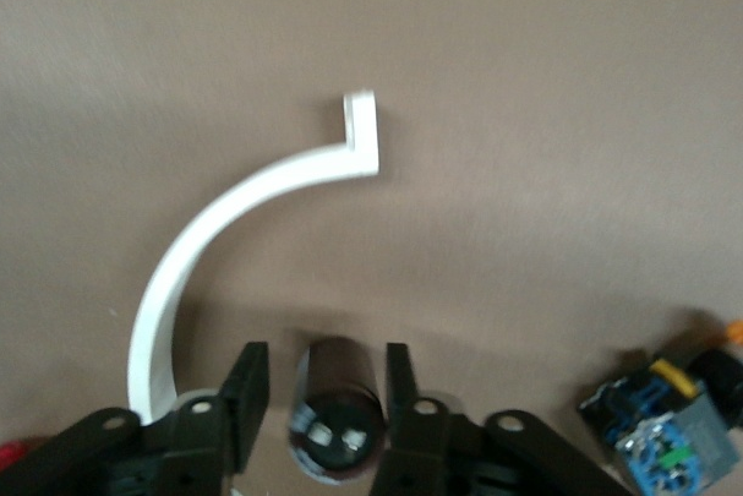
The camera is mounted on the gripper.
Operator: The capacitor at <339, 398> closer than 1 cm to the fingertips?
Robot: no
